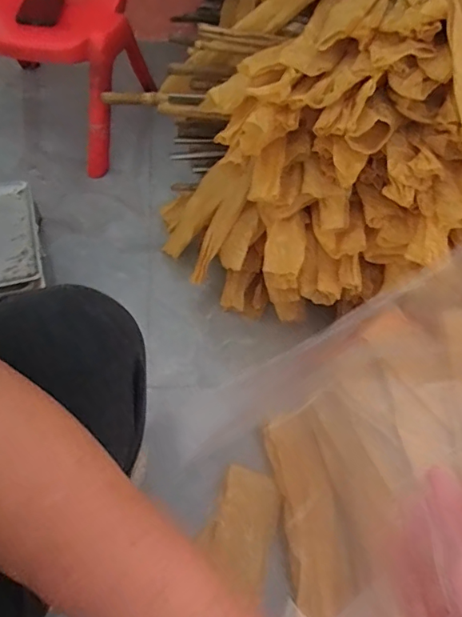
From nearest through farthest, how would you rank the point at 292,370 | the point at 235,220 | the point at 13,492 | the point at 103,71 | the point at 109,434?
the point at 13,492, the point at 109,434, the point at 292,370, the point at 235,220, the point at 103,71

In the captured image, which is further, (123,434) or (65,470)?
(123,434)

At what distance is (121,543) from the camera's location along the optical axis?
238 millimetres

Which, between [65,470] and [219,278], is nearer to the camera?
[65,470]

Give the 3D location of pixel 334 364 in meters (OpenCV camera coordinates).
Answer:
(0.153, 0.081, 0.771)

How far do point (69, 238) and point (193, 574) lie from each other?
0.86m

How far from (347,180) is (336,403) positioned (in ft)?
1.05

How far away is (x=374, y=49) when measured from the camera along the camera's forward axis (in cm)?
66.1

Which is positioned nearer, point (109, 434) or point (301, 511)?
point (109, 434)

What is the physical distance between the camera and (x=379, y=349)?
0.75 m

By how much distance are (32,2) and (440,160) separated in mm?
867

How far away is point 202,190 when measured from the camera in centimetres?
93.3

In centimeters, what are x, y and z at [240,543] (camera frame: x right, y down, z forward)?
(1.1, 32.0, 72.9)

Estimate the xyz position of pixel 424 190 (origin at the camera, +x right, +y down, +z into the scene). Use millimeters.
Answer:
(262, -161, 685)

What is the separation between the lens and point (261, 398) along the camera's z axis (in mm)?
789

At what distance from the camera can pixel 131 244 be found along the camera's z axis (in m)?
1.00

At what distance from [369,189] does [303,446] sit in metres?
0.39

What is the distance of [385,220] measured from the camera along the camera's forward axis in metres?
0.72

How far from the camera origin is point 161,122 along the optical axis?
3.907 ft

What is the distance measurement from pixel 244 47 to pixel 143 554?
0.85 m

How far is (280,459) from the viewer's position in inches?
29.83

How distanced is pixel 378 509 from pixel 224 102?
2.028 ft

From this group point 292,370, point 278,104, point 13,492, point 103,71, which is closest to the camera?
point 13,492
